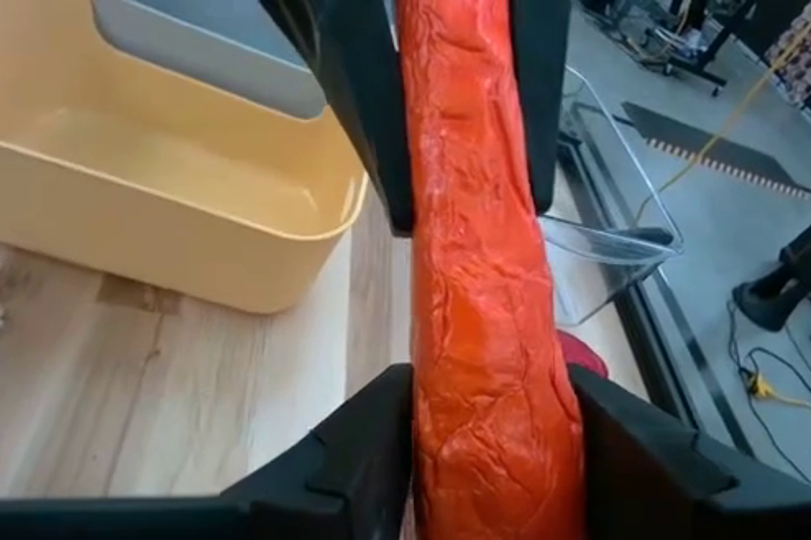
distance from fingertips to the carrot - 1.3 in
